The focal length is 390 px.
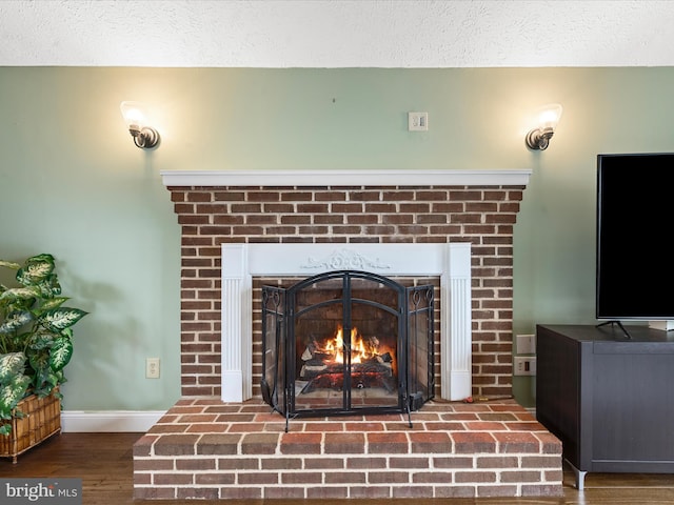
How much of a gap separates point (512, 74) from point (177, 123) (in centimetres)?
198

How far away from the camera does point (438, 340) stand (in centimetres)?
227

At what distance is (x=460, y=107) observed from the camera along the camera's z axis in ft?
7.48

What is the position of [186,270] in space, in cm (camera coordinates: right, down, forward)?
(-87, 11, 226)

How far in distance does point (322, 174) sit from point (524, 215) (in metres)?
1.21

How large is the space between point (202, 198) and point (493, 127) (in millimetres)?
1733

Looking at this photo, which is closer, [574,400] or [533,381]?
[574,400]

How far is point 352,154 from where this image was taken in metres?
2.29

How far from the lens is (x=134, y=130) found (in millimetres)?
2176

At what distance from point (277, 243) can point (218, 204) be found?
403mm

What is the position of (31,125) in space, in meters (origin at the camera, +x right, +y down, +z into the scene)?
(-1.79, -0.74, 2.28)

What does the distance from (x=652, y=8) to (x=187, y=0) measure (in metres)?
2.19

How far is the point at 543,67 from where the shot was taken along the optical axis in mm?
2273

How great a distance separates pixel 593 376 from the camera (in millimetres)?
1747

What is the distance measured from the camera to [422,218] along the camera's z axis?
2232 mm

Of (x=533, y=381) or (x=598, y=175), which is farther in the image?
(x=533, y=381)

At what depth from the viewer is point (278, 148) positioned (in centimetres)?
229

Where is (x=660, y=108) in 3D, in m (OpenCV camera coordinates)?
(1.89, -0.84, 2.28)

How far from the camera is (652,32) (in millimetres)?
2010

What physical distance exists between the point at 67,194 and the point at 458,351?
8.03 feet

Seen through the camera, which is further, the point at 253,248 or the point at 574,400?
the point at 253,248
